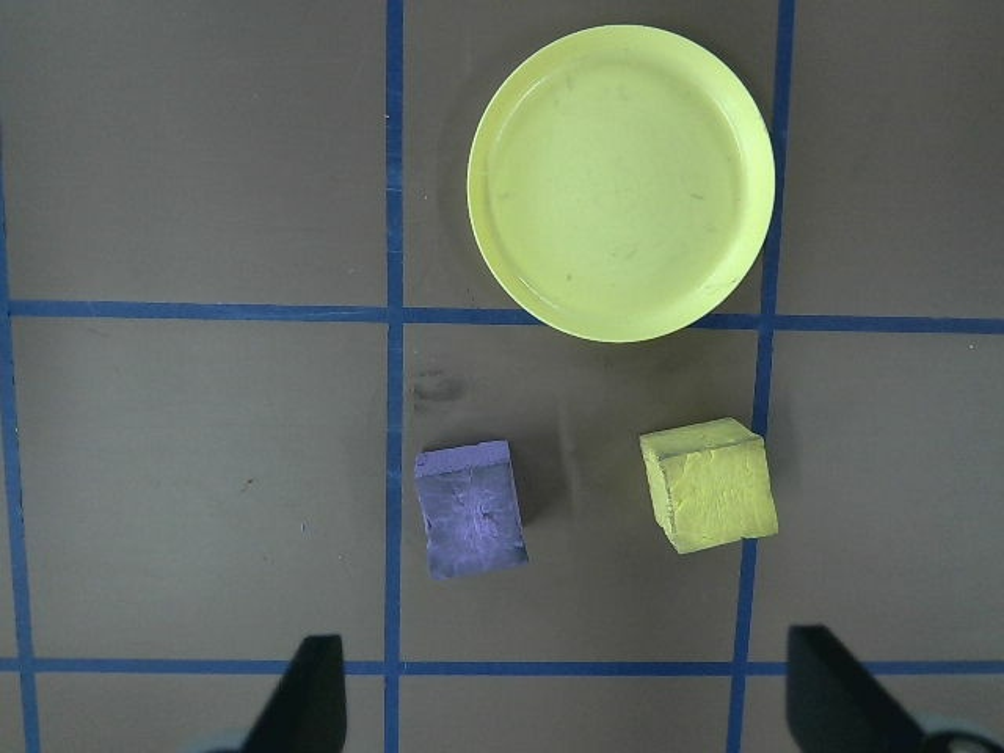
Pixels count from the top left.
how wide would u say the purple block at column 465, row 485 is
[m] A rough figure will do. 0.05
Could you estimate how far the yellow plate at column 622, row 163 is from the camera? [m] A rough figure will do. 0.45
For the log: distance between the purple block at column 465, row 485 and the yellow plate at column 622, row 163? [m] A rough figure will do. 0.22
